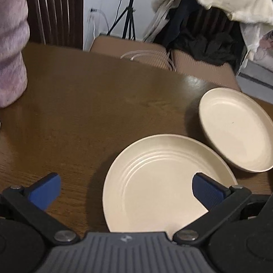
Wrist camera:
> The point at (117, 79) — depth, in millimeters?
roughly 415 millimetres
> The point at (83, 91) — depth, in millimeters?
roughly 377 millimetres
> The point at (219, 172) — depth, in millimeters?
roughly 313 millimetres
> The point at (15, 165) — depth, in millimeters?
roughly 268 millimetres
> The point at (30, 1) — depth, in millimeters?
roughly 427 millimetres
